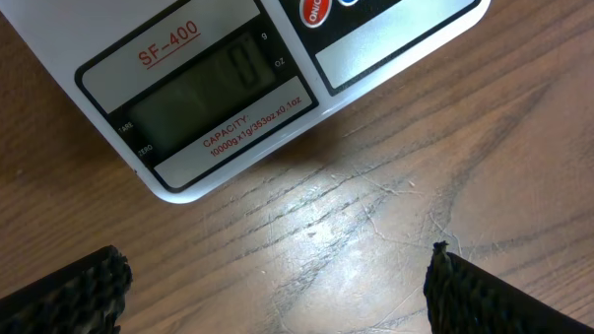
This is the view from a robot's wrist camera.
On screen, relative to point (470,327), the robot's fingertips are higher.
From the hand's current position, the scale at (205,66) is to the left.
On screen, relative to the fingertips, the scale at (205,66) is higher.
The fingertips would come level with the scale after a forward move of 4.5 cm.
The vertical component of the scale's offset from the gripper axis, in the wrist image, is 5.1 cm up.
